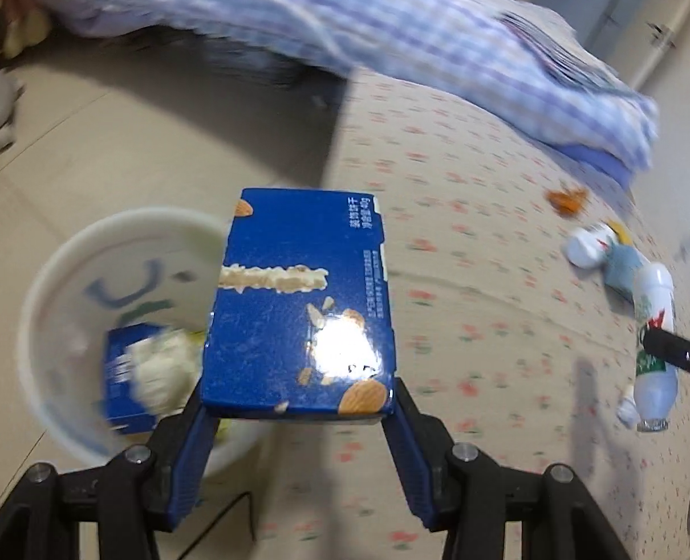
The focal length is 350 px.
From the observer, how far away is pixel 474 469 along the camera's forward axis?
0.07 metres

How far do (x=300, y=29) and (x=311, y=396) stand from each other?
58.5 cm

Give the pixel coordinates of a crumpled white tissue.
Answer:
[160,367]

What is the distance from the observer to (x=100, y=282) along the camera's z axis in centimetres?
23.5

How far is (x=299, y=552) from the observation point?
0.15 m

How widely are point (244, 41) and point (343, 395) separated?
0.69 meters

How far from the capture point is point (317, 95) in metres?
0.88

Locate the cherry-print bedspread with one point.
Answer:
[474,293]

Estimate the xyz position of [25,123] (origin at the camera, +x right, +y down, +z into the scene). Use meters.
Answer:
(-0.831, -0.448, 0.575)

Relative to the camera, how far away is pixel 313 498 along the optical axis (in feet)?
0.54

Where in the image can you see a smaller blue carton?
[117, 379]

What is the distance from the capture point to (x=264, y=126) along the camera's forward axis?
0.76 m

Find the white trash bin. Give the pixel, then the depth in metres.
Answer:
(46, 282), 0.170 metres

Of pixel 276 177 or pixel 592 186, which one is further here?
pixel 276 177

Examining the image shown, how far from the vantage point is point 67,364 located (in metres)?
0.20

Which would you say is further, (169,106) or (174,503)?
(169,106)

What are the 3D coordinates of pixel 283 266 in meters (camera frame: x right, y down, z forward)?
(-0.021, -0.005, 0.119)

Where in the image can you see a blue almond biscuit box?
[301,305]

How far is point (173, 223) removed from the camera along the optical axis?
0.759 feet

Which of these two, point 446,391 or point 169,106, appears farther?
point 169,106

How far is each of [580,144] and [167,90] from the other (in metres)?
0.93

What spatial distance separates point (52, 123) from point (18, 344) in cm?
83.7
